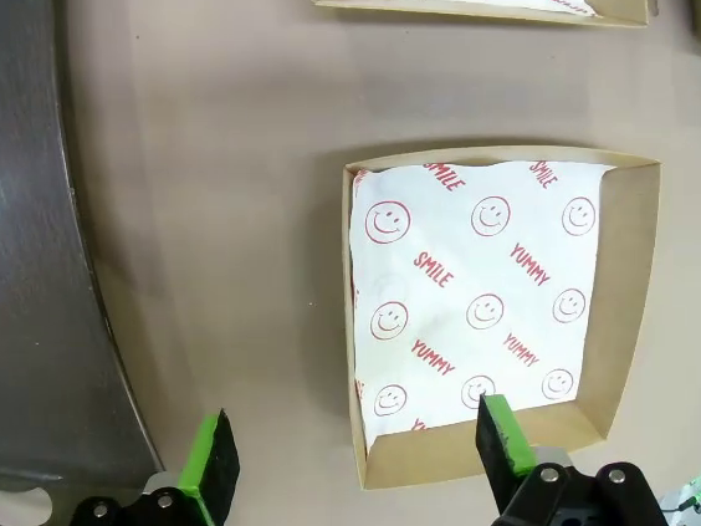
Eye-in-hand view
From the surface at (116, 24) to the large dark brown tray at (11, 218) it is 9.4 cm.
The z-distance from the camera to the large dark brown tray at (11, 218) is 15.7 cm.
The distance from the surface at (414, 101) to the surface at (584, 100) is 7.8 cm.
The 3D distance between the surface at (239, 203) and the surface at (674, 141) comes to 21.0 cm.
